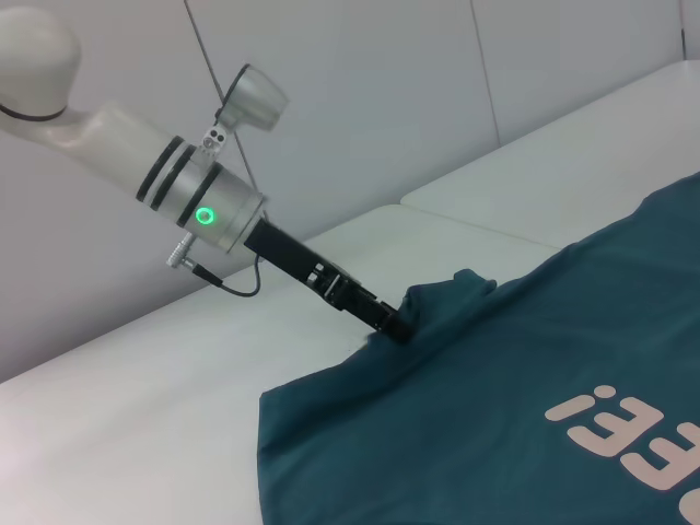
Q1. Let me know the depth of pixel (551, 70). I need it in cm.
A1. 102.3 centimeters.

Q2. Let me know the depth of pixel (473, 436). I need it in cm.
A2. 44.0 centimeters.

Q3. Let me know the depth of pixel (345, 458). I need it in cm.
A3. 45.6 centimeters.

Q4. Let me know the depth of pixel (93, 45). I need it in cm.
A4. 73.4 centimeters.

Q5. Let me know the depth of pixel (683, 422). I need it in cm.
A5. 39.5 centimeters.

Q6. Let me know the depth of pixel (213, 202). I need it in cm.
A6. 49.7 centimeters.

